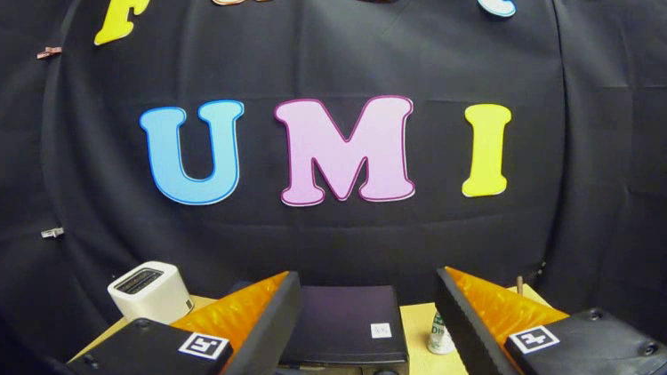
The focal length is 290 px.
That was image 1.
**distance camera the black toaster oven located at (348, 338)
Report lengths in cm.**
About 39.2cm.

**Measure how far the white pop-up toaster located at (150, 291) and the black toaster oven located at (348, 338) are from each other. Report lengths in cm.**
About 48.0cm.

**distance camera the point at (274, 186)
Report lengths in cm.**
About 79.7cm.

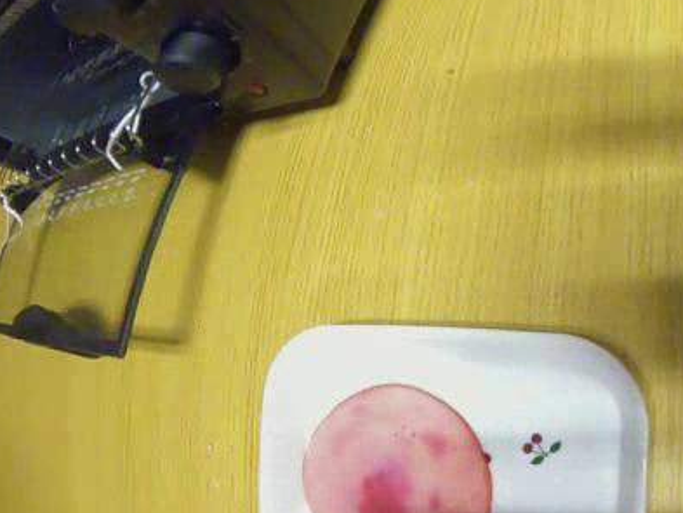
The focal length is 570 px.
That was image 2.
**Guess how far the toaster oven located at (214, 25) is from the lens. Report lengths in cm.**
About 23.7cm.

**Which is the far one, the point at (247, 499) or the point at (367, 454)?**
The point at (247, 499).

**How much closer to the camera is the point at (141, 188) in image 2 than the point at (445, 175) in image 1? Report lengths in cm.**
39.6cm.

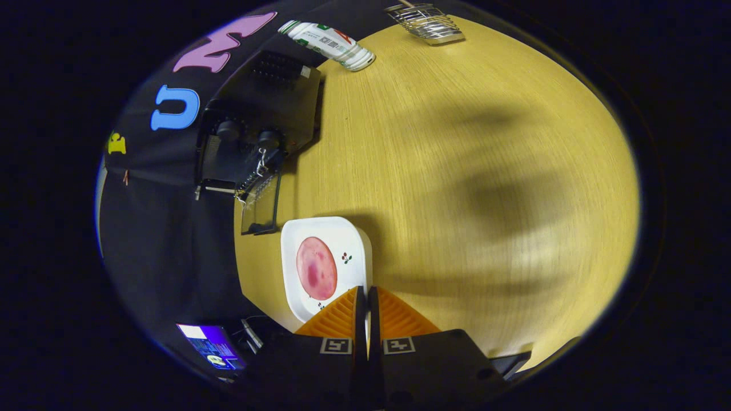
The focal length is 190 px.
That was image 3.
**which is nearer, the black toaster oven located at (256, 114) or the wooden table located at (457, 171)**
The wooden table.

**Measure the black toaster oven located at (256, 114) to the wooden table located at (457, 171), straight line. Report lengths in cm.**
About 26.1cm.

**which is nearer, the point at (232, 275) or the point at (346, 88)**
The point at (346, 88).

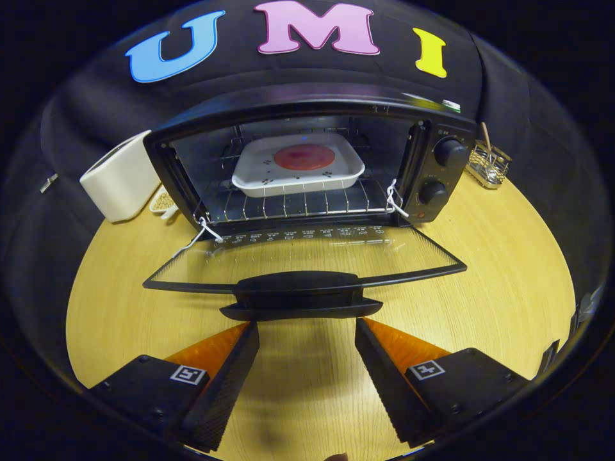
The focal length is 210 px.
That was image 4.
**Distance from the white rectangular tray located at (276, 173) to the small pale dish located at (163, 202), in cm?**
About 28.5cm.

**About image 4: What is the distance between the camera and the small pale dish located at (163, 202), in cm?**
About 35.1cm.

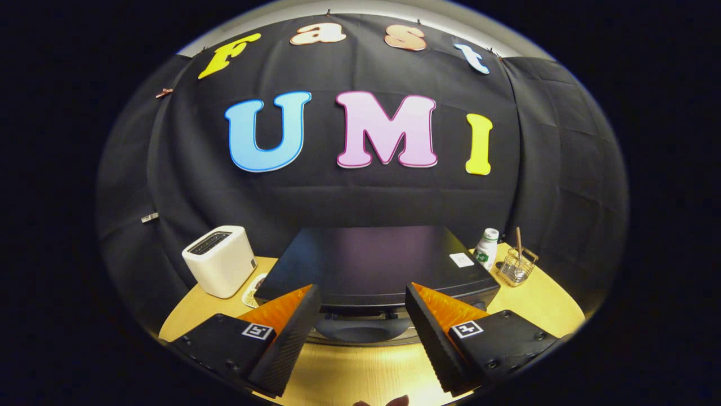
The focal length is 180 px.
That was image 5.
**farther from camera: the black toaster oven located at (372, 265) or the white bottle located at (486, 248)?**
The white bottle.

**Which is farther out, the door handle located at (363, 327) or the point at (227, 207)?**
The point at (227, 207).

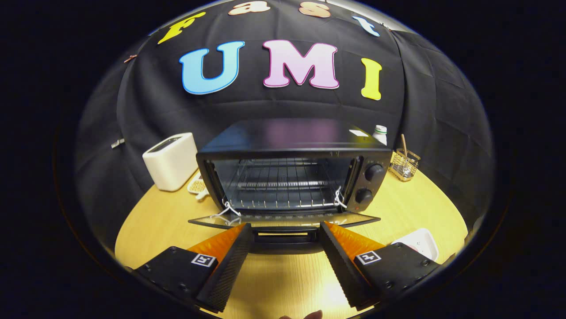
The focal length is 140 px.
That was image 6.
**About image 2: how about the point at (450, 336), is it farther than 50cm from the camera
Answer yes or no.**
No.

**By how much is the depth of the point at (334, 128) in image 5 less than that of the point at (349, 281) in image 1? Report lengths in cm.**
30.6cm.

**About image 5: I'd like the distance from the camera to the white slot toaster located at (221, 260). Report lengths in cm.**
About 34.2cm.

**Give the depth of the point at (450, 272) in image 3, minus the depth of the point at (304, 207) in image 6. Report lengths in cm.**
-15.4cm.

